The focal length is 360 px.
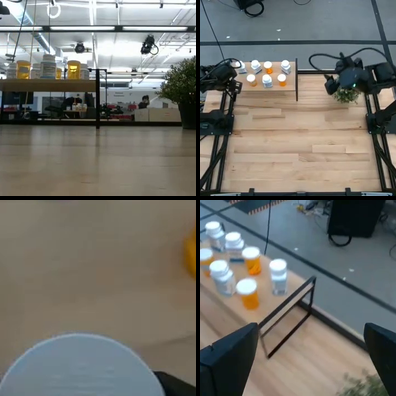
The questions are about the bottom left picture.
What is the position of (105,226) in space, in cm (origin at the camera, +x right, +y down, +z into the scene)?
(0.4, -4.5, 23.7)

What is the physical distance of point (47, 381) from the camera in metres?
0.092

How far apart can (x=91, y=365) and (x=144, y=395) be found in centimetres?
1.5

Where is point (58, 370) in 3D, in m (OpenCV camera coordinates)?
(-0.010, 0.019, 0.092)

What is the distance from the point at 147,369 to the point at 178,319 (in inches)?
5.28

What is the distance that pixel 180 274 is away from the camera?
0.756 feet

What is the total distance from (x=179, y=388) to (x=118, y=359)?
1.7 centimetres

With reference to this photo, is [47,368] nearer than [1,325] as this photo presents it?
Yes

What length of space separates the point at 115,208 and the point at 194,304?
7.8cm

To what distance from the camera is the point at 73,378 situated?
0.092 m

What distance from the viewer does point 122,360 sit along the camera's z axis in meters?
0.094

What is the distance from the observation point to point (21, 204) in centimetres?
24.0

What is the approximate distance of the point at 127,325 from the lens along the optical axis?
223mm

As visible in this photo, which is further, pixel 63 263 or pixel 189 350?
pixel 189 350

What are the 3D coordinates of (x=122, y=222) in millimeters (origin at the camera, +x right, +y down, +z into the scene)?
(14, -47, 238)

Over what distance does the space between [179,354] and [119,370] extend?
28.1cm

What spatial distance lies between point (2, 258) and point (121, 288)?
0.257ft

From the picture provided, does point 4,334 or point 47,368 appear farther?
point 4,334

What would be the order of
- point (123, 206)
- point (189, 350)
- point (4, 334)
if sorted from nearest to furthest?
1. point (4, 334)
2. point (123, 206)
3. point (189, 350)

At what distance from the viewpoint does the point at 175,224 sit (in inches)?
9.35

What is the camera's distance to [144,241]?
23.5 cm

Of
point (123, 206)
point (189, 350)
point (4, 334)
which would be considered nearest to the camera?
point (4, 334)

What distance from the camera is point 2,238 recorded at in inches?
9.25
